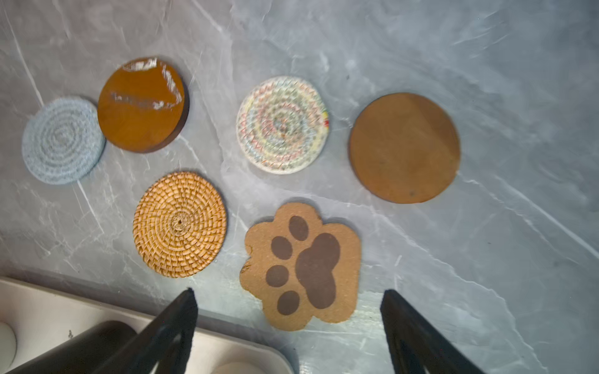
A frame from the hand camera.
> For a student exercise: find the displacement, in the gripper frame, from the fingertips to the matte brown disc at (404,147).
right 4.7 inches, then up 0.7 inches, then forward 5.7 inches
